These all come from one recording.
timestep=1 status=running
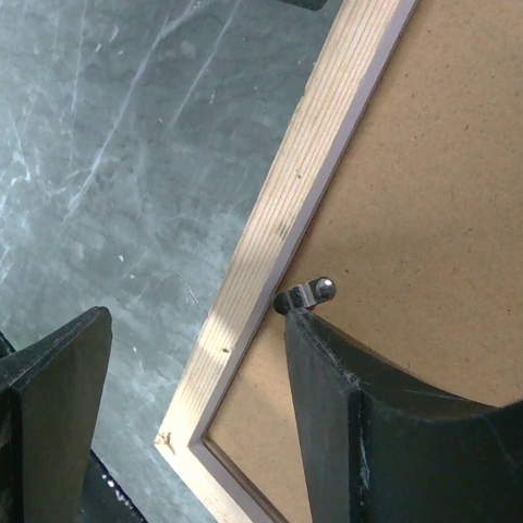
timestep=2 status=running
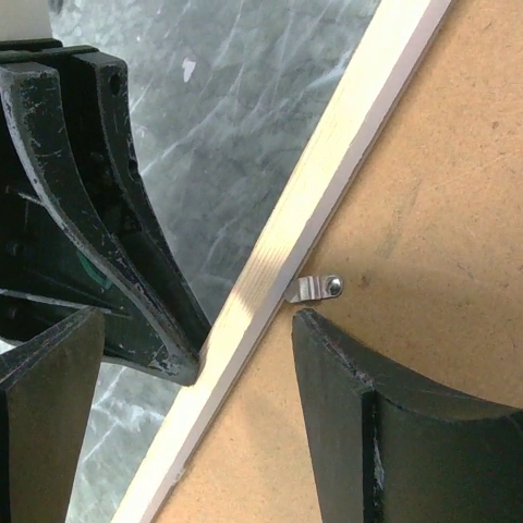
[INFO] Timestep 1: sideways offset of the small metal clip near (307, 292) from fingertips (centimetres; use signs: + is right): 3
